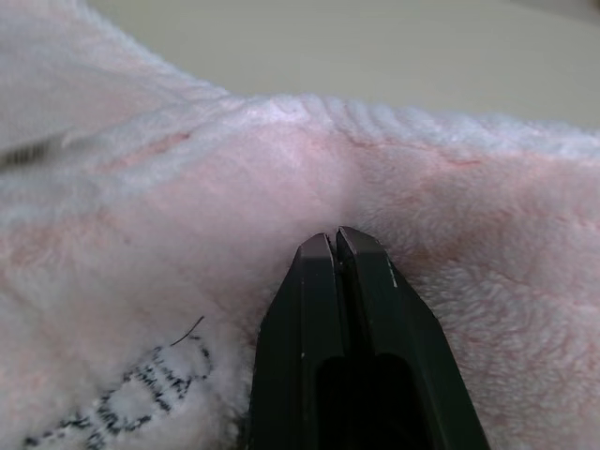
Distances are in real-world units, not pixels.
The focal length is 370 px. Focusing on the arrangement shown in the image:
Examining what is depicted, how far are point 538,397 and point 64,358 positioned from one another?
0.085 meters

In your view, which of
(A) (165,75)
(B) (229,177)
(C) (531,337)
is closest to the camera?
(C) (531,337)

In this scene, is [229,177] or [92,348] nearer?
[92,348]

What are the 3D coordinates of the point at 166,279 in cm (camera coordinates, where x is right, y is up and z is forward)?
(-2.9, -1.2, 8.1)

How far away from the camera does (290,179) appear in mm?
98

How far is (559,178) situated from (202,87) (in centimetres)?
10.2

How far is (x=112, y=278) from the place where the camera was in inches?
3.05

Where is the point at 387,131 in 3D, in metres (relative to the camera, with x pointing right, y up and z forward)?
(0.024, 0.024, 0.096)

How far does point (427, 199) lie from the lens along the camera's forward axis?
8.7 cm

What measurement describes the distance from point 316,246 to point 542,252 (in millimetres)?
45

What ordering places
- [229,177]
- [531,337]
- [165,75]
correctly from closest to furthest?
[531,337]
[229,177]
[165,75]

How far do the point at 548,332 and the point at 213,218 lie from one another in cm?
7.3

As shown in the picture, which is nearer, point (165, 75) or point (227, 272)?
point (227, 272)

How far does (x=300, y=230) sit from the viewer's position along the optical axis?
9.2 cm

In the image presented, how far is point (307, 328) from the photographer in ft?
0.204

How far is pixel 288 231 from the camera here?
9.2cm

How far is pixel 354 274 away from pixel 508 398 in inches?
1.37

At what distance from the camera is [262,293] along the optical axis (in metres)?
0.082

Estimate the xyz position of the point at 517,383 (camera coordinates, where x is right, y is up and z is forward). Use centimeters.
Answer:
(3.9, -2.8, 6.5)

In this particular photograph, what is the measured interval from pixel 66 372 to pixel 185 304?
24mm

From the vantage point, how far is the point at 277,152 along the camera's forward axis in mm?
101

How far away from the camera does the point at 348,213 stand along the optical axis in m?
0.093

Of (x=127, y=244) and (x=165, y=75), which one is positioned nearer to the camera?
(x=127, y=244)
